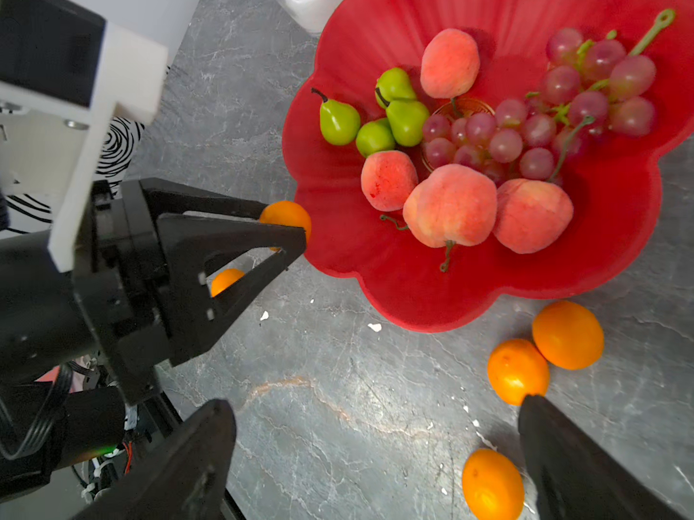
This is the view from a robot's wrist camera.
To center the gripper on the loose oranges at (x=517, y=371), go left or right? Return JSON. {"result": "right"}
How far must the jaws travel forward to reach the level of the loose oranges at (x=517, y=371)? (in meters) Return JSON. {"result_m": 0.059}
